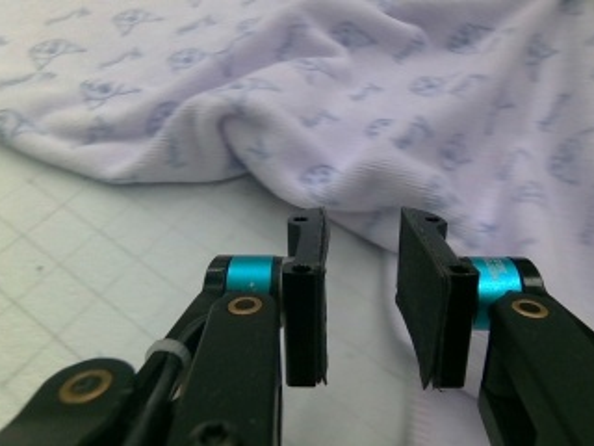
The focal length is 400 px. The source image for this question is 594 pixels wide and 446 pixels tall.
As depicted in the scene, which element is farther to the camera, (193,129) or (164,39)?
(164,39)

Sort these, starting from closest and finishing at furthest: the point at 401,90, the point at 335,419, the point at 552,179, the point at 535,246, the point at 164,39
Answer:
the point at 335,419, the point at 535,246, the point at 552,179, the point at 401,90, the point at 164,39

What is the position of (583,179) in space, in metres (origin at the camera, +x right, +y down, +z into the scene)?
(0.141, -0.021, 0.187)

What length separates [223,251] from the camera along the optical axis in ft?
0.564

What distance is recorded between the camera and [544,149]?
0.675 ft

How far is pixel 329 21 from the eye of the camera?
9.80 inches

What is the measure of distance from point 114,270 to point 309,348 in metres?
0.113

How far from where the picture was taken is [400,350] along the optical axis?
5.86 inches

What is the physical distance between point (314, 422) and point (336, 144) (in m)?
0.123

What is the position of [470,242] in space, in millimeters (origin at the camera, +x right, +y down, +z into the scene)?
(77, 9, 173)

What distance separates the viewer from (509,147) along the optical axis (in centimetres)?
21.0

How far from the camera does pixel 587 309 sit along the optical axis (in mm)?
156

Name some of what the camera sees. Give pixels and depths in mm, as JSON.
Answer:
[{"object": "cloth", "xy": [451, 103], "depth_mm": 213}]

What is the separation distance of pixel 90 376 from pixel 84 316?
109mm

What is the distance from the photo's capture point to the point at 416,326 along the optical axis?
0.301 feet

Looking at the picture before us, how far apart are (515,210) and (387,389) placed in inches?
4.10

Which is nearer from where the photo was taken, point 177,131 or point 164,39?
point 177,131

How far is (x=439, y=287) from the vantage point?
7.7 centimetres
